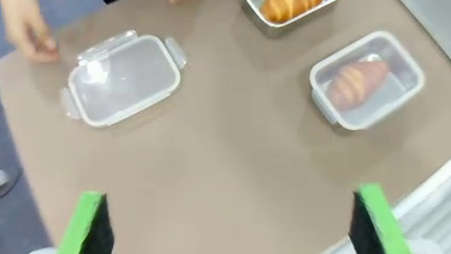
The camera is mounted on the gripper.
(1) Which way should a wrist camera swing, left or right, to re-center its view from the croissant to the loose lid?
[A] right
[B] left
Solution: [B]
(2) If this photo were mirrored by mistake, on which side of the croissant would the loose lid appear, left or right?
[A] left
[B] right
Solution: [B]
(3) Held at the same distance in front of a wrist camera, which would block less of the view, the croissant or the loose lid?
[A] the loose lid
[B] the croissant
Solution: [B]
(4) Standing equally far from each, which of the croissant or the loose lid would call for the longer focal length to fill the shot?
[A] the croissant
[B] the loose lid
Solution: [A]
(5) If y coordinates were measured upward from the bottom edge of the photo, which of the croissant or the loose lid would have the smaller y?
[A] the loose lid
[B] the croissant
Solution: [A]
